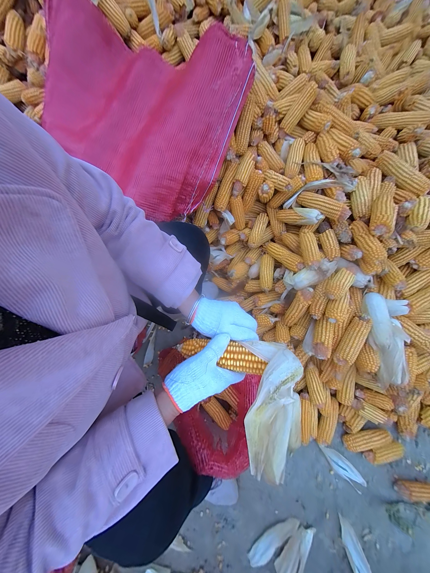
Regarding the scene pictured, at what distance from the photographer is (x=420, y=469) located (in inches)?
23.29

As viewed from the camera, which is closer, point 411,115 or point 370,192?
point 370,192

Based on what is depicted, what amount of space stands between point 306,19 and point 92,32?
706 mm

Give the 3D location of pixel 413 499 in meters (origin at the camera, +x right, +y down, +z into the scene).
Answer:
(0.592, 0.635, 0.545)

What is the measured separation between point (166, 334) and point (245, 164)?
66.6 centimetres

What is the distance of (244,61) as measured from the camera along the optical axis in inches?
17.99

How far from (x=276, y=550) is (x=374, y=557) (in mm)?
276

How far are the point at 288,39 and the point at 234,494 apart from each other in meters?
1.516

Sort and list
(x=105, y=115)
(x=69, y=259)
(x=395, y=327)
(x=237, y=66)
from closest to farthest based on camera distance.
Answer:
(x=69, y=259)
(x=237, y=66)
(x=395, y=327)
(x=105, y=115)

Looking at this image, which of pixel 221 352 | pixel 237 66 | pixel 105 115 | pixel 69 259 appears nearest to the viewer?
pixel 69 259

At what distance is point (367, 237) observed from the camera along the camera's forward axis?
0.492m

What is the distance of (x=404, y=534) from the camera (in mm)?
535

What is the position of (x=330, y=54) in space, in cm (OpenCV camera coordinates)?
(43.4, -87.0, 68.5)

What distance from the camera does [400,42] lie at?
0.778 metres

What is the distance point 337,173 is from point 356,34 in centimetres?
70.3

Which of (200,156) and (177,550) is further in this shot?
(177,550)

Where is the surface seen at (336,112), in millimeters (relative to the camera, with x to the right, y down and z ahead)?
(362, -519, 545)

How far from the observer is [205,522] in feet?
1.845

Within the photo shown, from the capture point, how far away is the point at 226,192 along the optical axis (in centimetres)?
60.5

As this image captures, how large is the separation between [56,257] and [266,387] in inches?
10.78

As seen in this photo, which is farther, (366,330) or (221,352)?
(366,330)

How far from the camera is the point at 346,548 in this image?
53.0cm

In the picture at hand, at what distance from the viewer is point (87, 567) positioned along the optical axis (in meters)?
0.520
